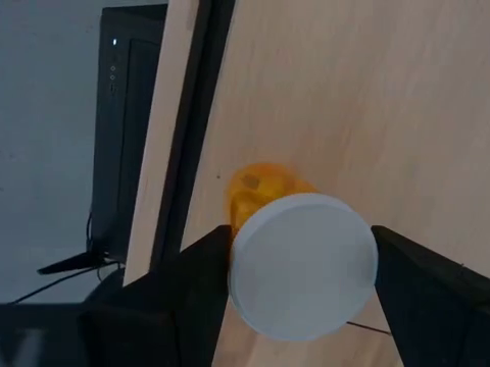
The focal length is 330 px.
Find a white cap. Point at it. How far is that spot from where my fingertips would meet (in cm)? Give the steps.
Where the fingertips would meet: at (306, 244), depth ≈ 11.0 cm
White cap: at (304, 264), depth ≈ 9.0 cm
Forward = object depth - fingertip depth = 9.0 - 11.0 = -2.0 cm
Right of the fingertips ≈ -0.2 cm
Down from the fingertips ≈ 0.2 cm
Total distance = √(forward² + right² + down²) = √((-2.0)² + (-0.2)² + 0.2²) = 2.0 cm
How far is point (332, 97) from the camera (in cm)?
15.3
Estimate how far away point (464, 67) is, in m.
0.15
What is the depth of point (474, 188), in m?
0.16
